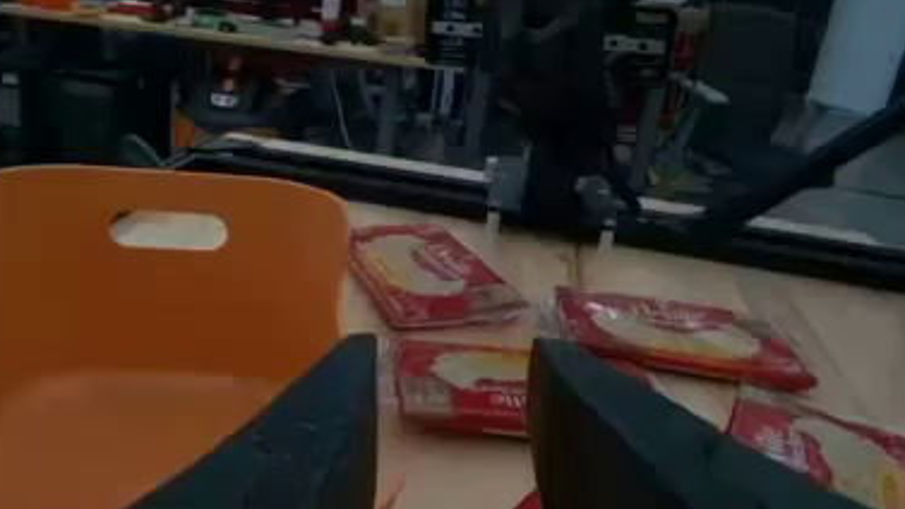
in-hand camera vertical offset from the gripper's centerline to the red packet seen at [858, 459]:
7.8 in down
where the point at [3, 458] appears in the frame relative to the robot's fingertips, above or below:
below
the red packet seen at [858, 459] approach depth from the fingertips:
10.0 in
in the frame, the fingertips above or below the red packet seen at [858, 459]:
above
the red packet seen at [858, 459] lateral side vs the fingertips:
right
